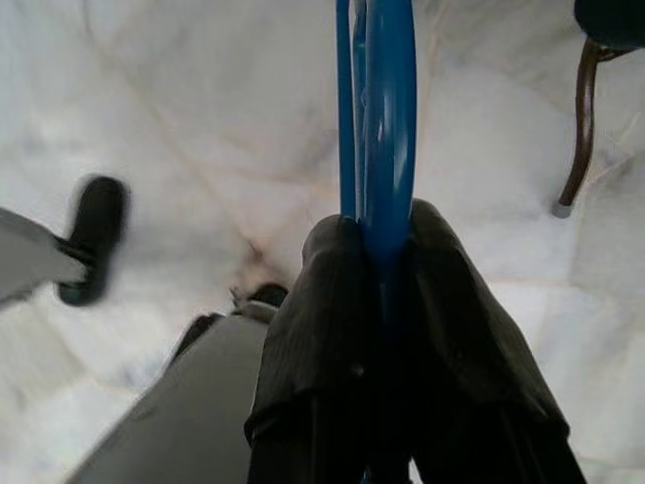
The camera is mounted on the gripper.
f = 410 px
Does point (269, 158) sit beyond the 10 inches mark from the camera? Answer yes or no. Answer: yes
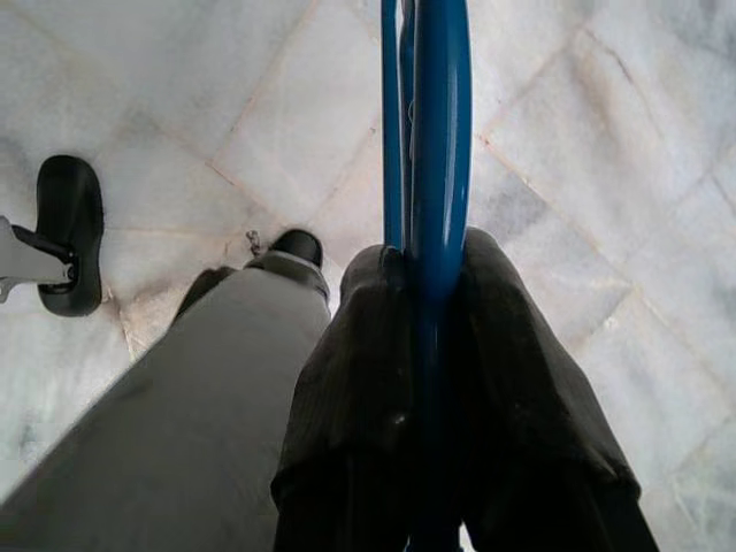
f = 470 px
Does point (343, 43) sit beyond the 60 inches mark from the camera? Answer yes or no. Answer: no
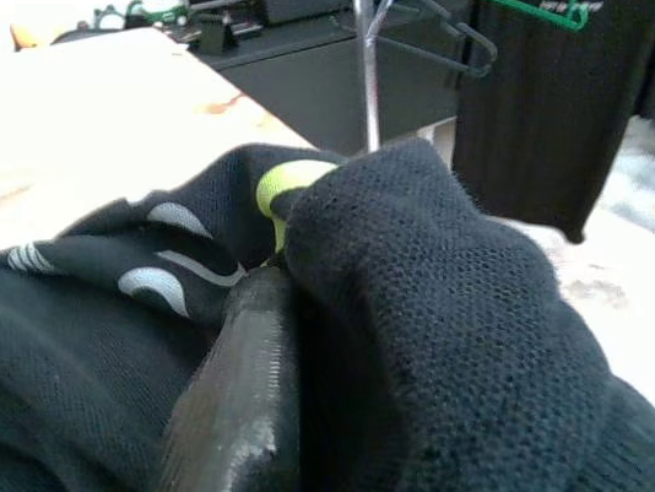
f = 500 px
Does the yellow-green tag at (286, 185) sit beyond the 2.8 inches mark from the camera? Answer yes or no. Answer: yes
